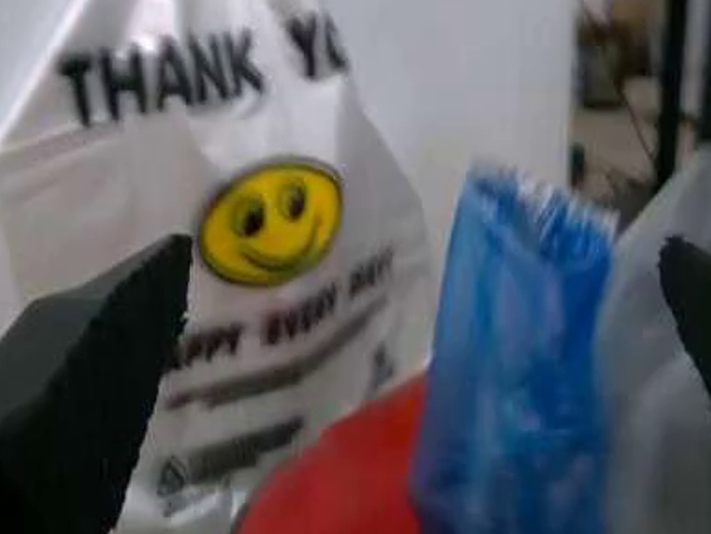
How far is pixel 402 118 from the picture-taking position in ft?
1.832

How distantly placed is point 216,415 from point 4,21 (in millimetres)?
230

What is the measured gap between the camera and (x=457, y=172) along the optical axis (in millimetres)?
626

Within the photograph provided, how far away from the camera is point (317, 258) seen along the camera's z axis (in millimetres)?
442

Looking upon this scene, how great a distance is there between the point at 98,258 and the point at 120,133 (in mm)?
61

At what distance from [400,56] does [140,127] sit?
0.840 ft

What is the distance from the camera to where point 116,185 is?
37.8cm

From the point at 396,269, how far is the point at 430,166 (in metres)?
0.120

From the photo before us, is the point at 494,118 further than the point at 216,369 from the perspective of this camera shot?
Yes

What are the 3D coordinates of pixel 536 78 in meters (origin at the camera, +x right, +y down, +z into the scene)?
(0.218, -0.170, 0.705)

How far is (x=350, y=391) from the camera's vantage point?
19.21 inches

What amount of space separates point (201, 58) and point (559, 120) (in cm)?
51.7

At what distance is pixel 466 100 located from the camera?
2.032 ft

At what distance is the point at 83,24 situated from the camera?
0.357 metres

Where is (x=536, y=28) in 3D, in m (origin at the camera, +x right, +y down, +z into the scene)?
(0.214, -0.210, 0.689)

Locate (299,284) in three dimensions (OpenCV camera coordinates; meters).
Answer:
(-0.040, 0.009, 0.435)

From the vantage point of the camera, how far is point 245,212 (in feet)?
1.345

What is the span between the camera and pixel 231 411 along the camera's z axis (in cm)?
43.8

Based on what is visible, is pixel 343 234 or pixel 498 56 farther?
pixel 498 56
